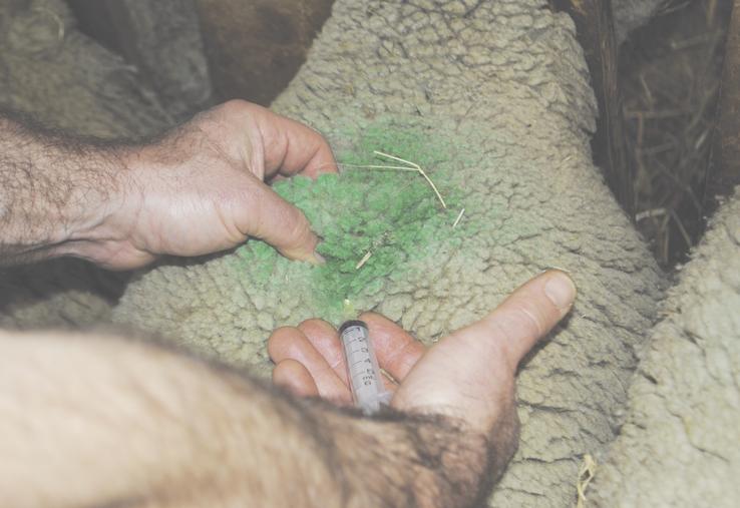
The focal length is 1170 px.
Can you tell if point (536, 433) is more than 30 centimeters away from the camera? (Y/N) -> Y
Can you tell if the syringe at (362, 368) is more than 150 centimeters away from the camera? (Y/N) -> N
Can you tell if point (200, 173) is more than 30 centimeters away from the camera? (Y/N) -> Y
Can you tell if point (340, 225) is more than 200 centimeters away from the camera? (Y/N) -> N
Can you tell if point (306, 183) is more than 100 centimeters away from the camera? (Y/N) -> N
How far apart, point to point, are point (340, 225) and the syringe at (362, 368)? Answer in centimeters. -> Approx. 9.5 centimeters
